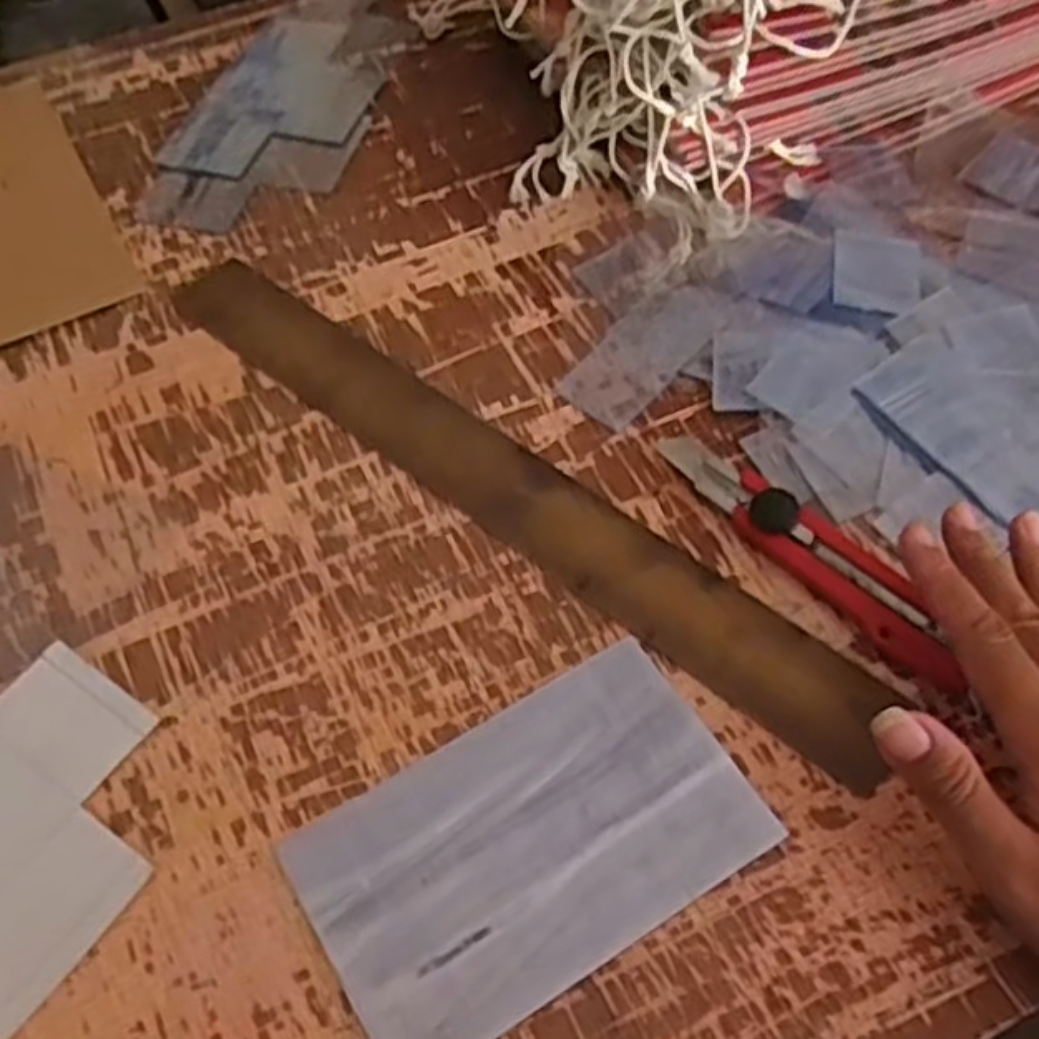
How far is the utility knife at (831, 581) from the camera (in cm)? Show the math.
Edges: (672, 438), (967, 688)
Real size across the view ~ 17.4 cm
Size in pixels = sqrt((967 - 672)**2 + (688 - 438)**2) = 387 px
Focal length ~ 1000 px
Distance = focal length * real size / size in pixels = 1000 * 17.4 / 387 = 45.0 cm
